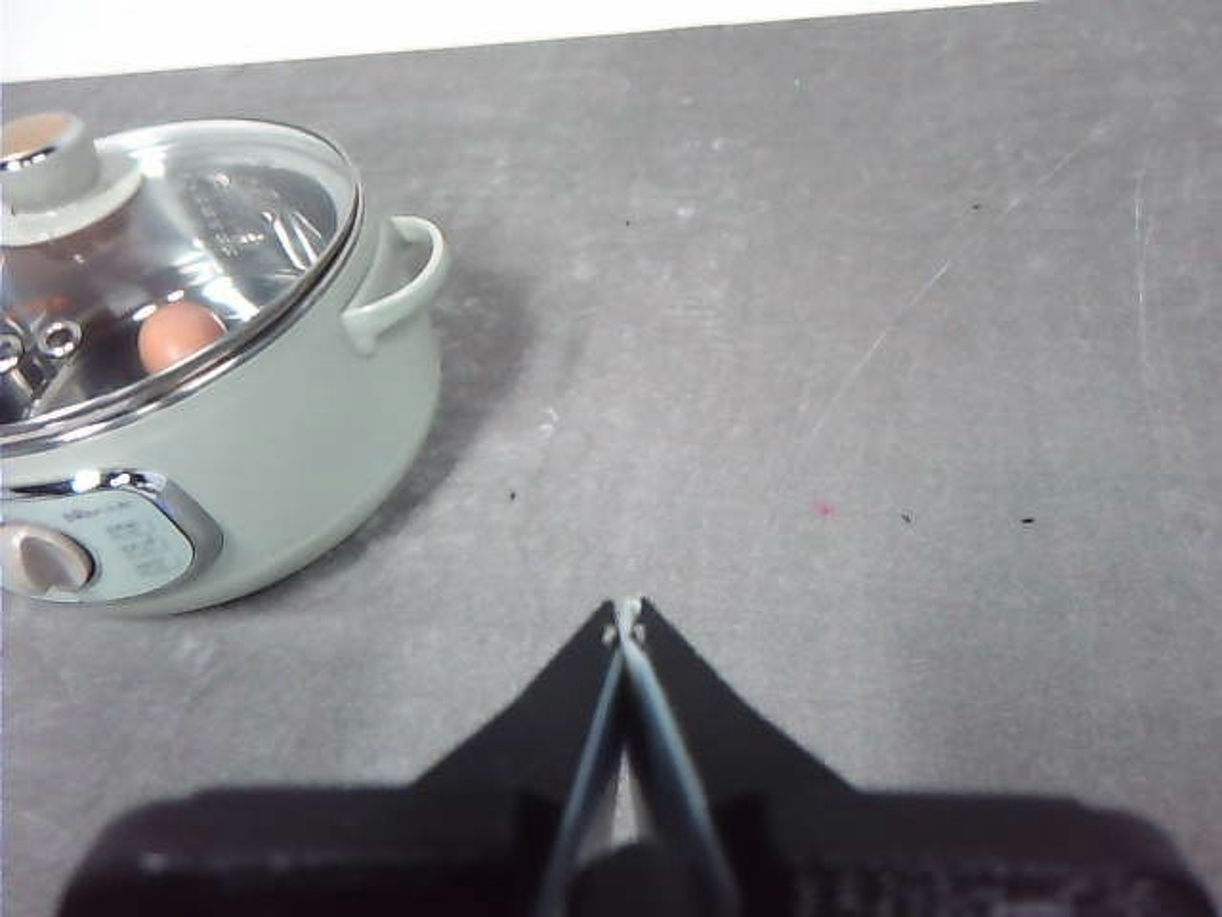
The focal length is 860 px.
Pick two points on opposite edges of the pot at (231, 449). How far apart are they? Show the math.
Real span ≈ 24.9 cm
Edges: (225, 121), (225, 602)
Span in the image = 602 - 121 = 481 px
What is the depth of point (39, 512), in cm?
33.2
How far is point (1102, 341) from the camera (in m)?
0.45
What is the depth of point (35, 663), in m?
0.42
